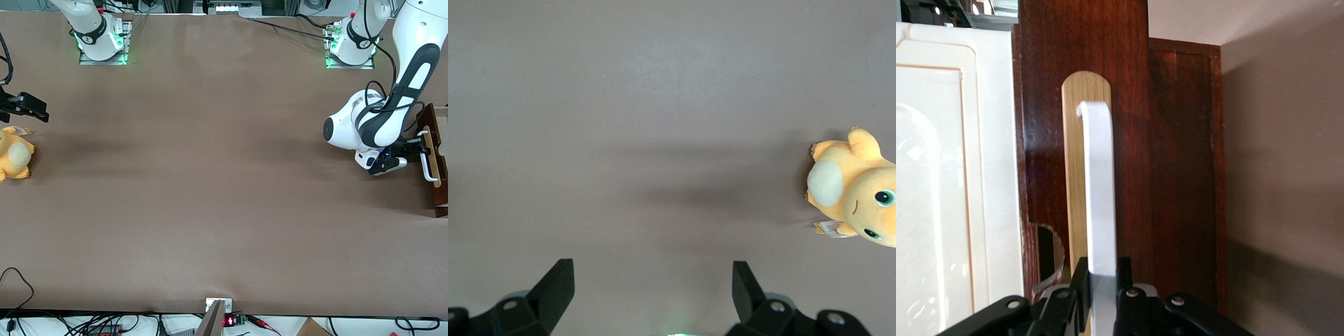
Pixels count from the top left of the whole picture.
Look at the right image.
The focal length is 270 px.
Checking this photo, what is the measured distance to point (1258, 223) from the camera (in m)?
0.242

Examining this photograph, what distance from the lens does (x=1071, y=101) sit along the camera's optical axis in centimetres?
15.6

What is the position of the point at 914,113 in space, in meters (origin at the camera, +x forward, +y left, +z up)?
(0.212, 0.163, 0.046)

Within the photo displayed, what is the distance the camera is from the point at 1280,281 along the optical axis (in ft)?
0.727

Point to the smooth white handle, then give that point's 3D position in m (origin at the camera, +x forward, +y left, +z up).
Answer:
[1099, 189], at (0.132, 0.011, -0.009)

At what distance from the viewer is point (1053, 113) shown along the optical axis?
15.8cm

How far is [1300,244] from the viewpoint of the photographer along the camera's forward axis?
0.202 meters

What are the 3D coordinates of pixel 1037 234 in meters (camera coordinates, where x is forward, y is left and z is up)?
(0.234, 0.073, -0.054)

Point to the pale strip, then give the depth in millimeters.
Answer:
(1076, 168), 154 millimeters

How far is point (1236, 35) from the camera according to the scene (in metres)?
0.253

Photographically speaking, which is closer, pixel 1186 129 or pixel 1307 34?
pixel 1307 34

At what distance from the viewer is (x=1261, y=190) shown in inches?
9.27

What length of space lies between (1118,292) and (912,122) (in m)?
0.209

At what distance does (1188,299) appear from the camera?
0.108m

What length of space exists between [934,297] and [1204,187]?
258mm

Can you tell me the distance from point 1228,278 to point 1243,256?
0.133ft

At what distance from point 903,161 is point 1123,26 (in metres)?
0.195

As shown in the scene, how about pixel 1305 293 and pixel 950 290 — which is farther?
pixel 950 290

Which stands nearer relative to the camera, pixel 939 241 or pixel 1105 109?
pixel 1105 109
